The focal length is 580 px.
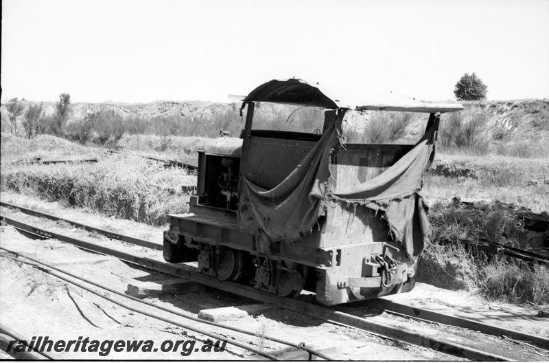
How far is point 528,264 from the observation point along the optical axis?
9133 mm

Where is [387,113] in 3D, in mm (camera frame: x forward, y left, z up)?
(18125, -3544, 2122)

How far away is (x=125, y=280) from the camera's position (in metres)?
9.99

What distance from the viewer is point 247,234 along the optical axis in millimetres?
8430

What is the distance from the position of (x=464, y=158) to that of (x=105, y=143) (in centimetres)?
1888

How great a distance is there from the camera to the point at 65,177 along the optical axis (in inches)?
736

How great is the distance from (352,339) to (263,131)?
3456 millimetres

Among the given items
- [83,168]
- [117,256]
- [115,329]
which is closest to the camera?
[115,329]

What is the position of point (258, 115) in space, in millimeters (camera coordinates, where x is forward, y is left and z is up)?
(8633, 241, 990)

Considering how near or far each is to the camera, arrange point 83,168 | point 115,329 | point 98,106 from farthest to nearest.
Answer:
point 98,106, point 83,168, point 115,329

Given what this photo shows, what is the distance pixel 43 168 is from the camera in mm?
20250

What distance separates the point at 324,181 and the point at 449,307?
322 centimetres

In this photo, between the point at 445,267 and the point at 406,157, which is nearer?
the point at 406,157

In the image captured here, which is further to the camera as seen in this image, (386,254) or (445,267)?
(445,267)

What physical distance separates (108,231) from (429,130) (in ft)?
27.5

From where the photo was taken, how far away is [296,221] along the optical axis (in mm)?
7449

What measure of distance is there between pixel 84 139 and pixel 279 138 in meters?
23.7

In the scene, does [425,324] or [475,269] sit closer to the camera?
[425,324]

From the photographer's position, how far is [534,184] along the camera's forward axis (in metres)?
15.3

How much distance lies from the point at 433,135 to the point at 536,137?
68.9 feet

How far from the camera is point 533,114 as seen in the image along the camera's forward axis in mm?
31781

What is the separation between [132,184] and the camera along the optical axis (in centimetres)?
1633

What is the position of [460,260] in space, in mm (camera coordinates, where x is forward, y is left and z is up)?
(9844, -3176, -1351)
